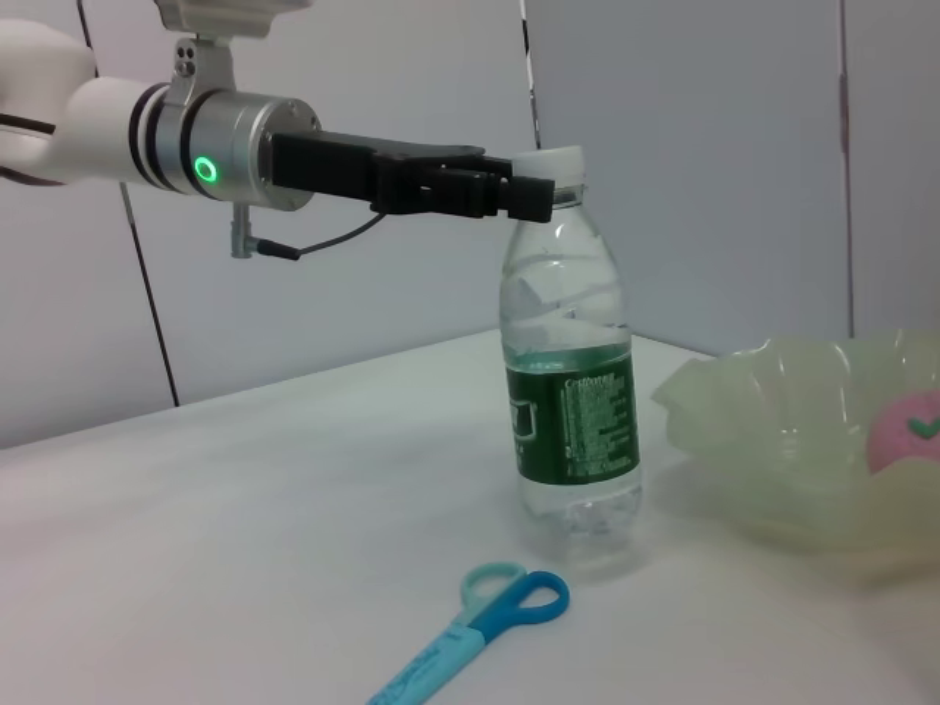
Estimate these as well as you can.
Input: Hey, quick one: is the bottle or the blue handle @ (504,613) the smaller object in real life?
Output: blue handle
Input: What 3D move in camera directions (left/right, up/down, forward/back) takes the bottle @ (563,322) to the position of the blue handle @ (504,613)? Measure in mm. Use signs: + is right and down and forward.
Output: -27, +128, -12
